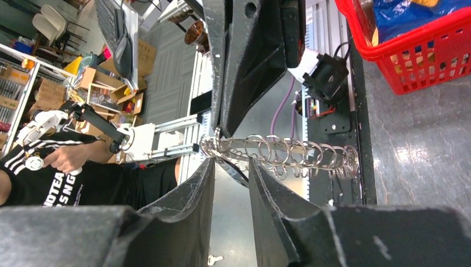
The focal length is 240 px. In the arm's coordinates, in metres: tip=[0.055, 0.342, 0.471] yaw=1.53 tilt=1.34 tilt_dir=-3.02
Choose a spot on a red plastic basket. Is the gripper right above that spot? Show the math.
Red plastic basket: at (449, 58)
Where the gripper would land: (360, 212)
Offset right in the image: about 0.194 m
Offset up in the image: about 0.218 m
Image right, in the arm's axes = (cos(yaw), sin(yaw)) = (cos(1.53), sin(1.53)) = (0.041, 0.999)
Image up, in the arm's axes = (-sin(yaw), cos(yaw)) = (-0.999, 0.041)
Move = offset right * image right + offset up * image up = 0.194 * (0.041, 0.999) + 0.218 * (-0.999, 0.041) = (-0.210, 0.203) m
Target = tip + move = (0.055, 0.342) + (-0.210, 0.203) = (-0.155, 0.545) m
Length of the move = sqrt((-0.210)^2 + 0.203^2) = 0.292 m
Lined up (within 0.02 m)? 0.292 >= 0.02, so no
